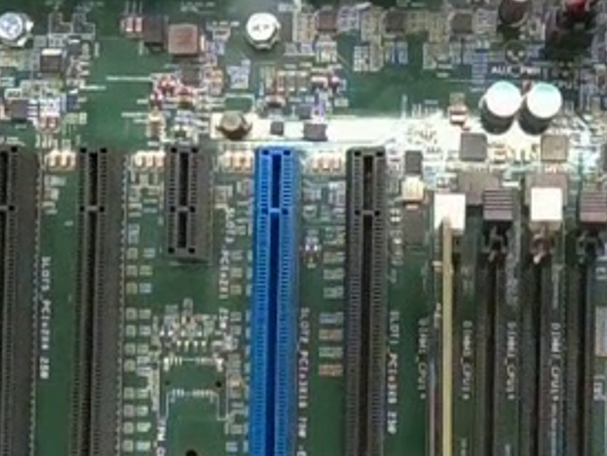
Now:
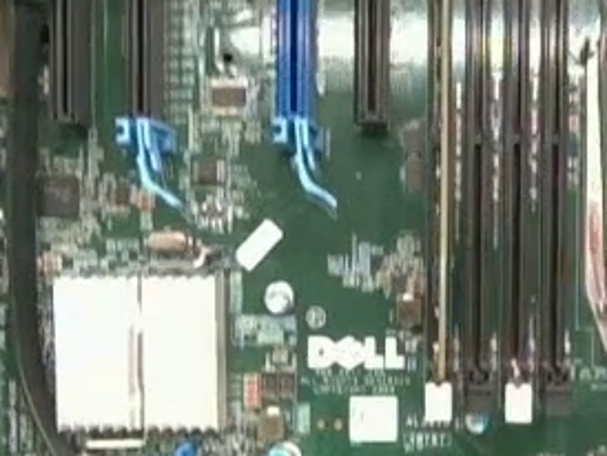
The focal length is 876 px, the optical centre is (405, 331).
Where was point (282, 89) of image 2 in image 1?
out of view
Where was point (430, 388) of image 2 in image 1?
out of view
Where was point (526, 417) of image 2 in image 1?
out of view
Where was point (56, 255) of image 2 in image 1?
out of view
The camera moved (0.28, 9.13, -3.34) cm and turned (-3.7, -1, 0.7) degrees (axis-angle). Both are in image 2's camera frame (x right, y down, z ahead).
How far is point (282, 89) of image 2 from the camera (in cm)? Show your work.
Match in image 1: out of view, so can't triangulate
Depth ≈ 22.9 cm
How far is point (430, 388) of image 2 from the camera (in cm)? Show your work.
Match in image 1: out of view, so can't triangulate
Depth ≈ 22.3 cm
